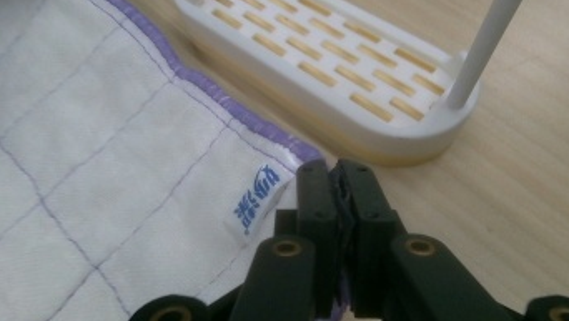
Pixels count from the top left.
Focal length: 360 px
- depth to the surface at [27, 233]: 16.2 cm
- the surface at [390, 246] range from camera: 7.1 cm
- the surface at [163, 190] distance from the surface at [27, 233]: 6.3 cm
